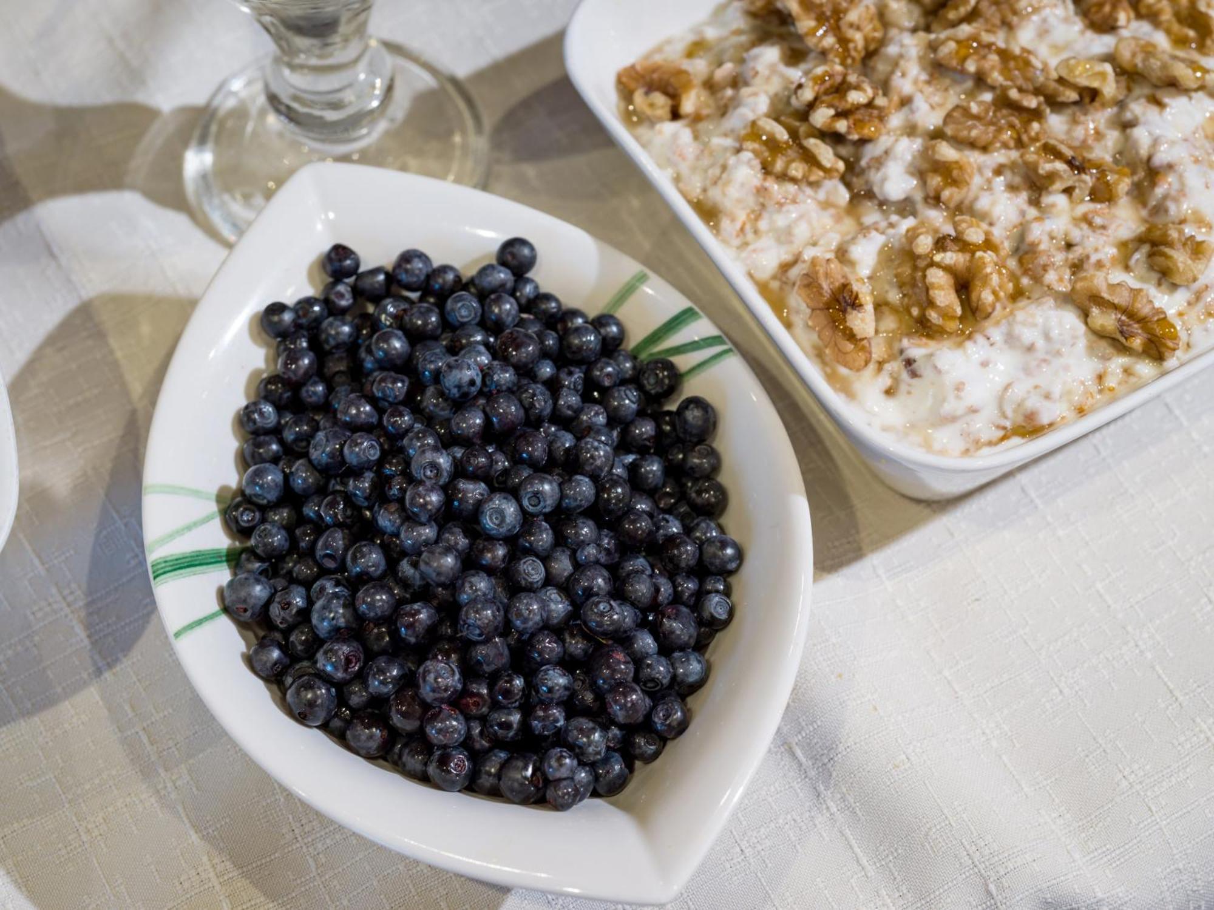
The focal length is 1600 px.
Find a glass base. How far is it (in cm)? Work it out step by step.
Position in the image: (277, 150)
Edges: (184, 165), (478, 116)
Size in pixels = √((478 - 184)² + (165 - 116)²) = 298 px
Physical size ≈ 7.1 cm
Distance = focal length × physical size / size in pixels = 1600 × 7.1 / 298 = 38.1 cm
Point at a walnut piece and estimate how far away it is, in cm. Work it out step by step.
Position in the image: (999, 64)
Edges: (936, 40), (1078, 96)
Size in pixels = √((1078 - 936)² + (96 - 40)²) = 153 px
Physical size ≈ 3.2 cm
Distance = focal length × physical size / size in pixels = 1600 × 3.2 / 153 = 33.5 cm
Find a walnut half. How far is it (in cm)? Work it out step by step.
Position in the image: (839, 312)
Edges: (813, 257), (863, 368)
Size in pixels = √((863 - 813)² + (368 - 257)²) = 122 px
Physical size ≈ 2.4 cm
Distance = focal length × physical size / size in pixels = 1600 × 2.4 / 122 = 31.5 cm
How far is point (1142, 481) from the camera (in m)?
0.351
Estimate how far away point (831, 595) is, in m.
0.339
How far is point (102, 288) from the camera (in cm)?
36.6
